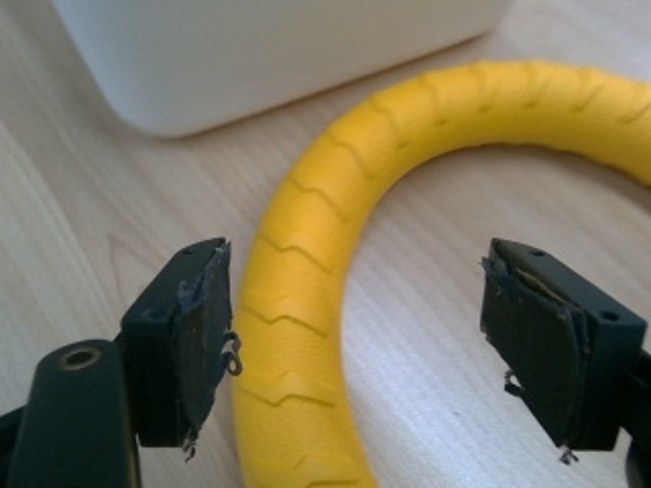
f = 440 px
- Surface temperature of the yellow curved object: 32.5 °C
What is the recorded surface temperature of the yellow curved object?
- 32.5 °C
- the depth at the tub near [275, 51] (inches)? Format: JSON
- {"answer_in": 7.6}
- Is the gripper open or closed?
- The gripper is open.
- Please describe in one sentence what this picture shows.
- The picture shows two worn black gripper fingers above a light wood-grain surface, on which rest a curved yellow object with wavy ridges and a white object with rounded corners.
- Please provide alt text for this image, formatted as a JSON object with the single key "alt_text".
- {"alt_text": "A curved yellow object with a ridged pattern lies on a light wood-grain surface between two black gripper fingers, with part of a white object behind it."}
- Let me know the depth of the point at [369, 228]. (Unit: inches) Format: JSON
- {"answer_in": 8.5}
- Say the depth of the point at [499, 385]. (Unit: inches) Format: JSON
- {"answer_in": 7.4}
